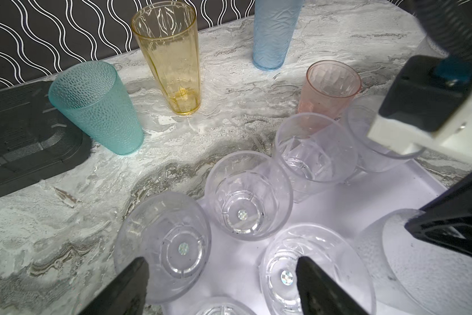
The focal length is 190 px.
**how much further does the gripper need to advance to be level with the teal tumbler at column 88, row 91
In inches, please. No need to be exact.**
8 inches from the fingertips.

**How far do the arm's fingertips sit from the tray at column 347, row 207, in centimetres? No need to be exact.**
23 centimetres.

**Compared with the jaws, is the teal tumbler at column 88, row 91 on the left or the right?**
It's left for the teal tumbler at column 88, row 91.

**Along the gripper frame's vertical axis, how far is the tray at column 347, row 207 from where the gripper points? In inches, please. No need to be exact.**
Move 3 inches down.

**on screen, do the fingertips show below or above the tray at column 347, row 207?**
In the photo, the fingertips are below the tray at column 347, row 207.

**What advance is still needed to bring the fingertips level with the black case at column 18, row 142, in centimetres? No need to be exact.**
Around 17 centimetres to go.

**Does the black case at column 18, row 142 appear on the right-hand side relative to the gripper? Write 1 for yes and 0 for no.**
0

